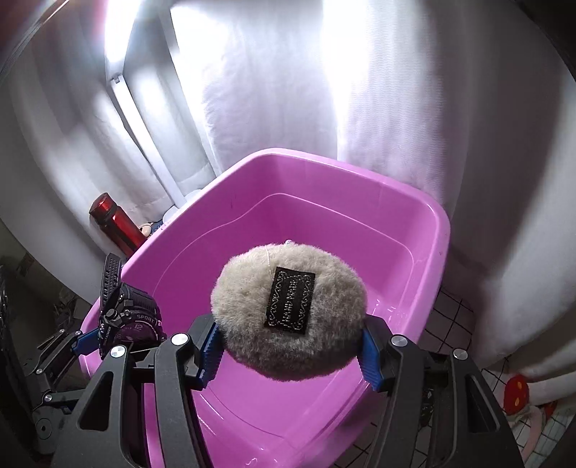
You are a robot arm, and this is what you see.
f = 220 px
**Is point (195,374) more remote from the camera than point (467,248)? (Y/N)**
N

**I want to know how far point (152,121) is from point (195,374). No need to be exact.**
50 cm

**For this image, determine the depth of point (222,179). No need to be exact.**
25 cm

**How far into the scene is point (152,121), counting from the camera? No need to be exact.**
36 cm

